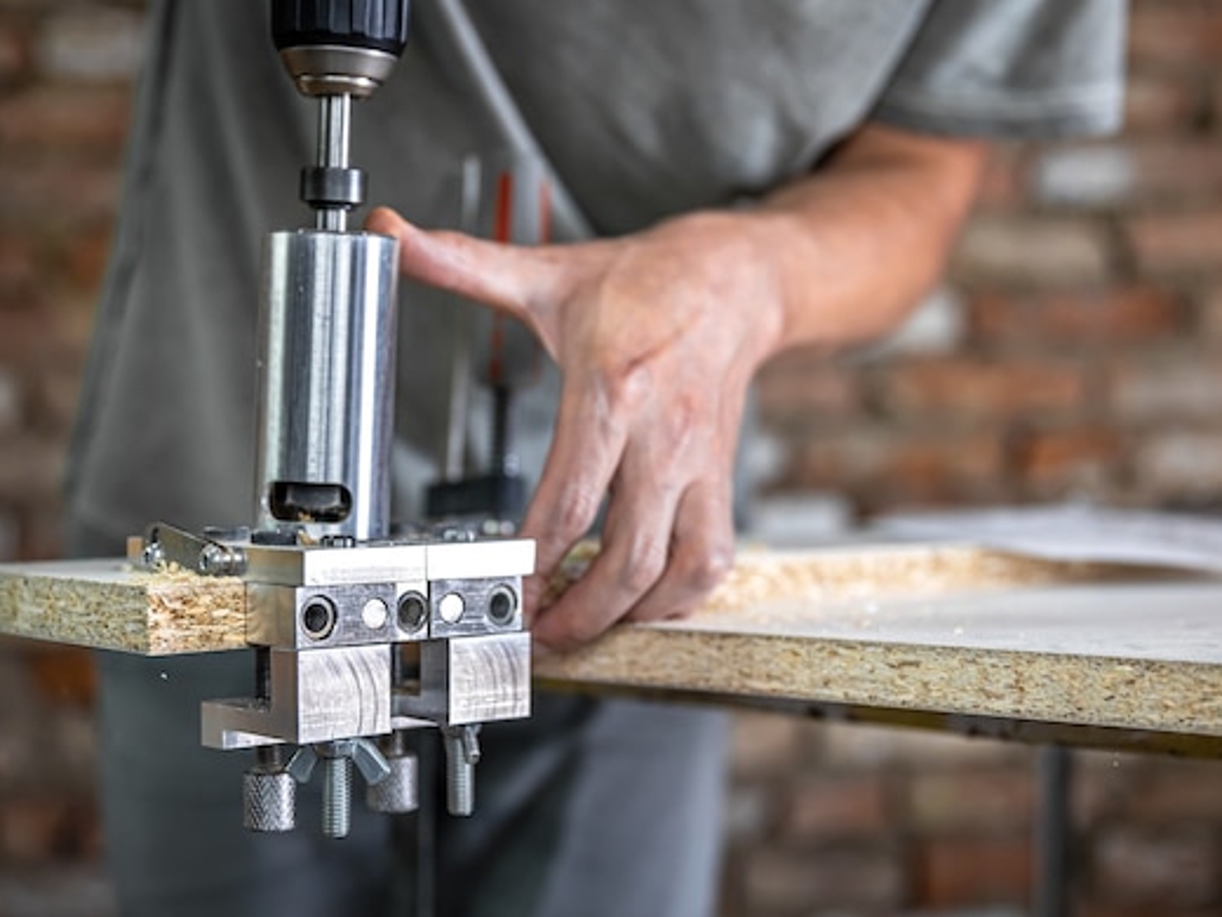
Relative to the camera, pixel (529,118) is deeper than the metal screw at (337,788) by 13.7 inches.
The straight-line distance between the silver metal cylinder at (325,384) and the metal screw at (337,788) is 3.9 inches.
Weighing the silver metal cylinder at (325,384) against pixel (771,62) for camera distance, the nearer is the silver metal cylinder at (325,384).
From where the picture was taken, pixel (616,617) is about 32.2 inches away.
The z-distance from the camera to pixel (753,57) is 42.1 inches.
